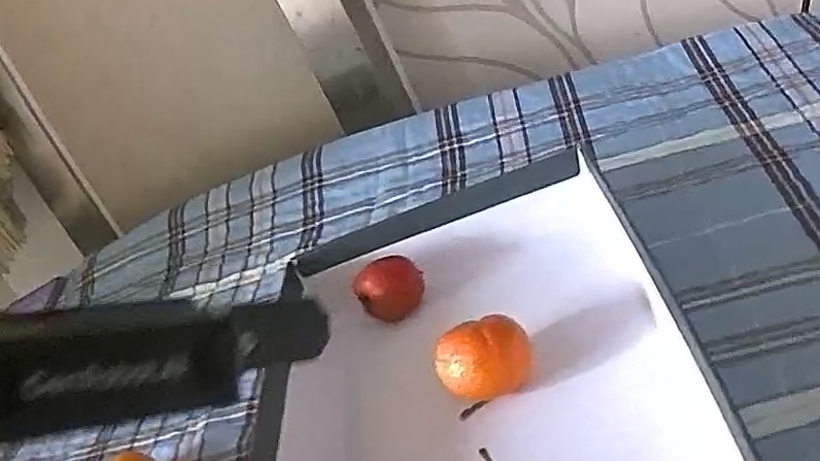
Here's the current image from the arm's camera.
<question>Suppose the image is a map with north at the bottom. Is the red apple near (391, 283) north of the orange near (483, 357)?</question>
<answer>no</answer>
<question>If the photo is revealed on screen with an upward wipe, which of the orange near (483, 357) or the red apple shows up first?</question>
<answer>the orange</answer>
